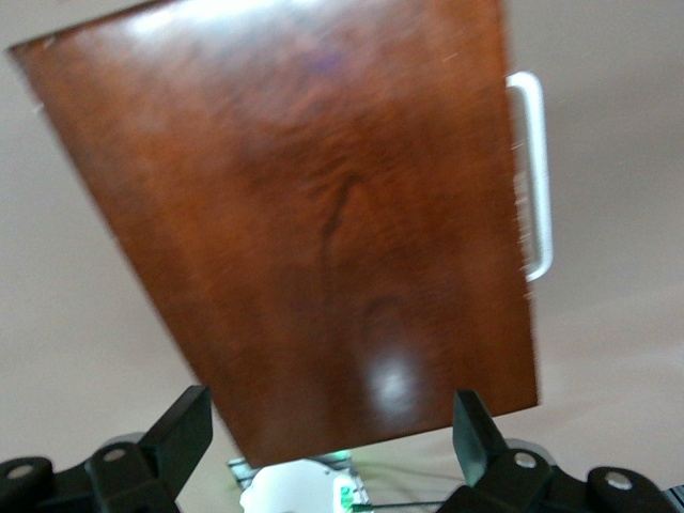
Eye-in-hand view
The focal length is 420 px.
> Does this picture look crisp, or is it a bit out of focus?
A bit out of focus
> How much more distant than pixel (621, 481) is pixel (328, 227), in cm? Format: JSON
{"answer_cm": 17.1}
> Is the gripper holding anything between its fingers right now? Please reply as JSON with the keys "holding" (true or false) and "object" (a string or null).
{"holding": false, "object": null}
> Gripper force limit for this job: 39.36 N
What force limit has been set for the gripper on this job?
39.36 N
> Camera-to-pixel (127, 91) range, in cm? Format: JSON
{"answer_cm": 22.6}
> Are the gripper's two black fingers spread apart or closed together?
Spread apart
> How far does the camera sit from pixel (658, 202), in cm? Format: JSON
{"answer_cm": 48.4}
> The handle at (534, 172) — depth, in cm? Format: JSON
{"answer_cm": 46.5}
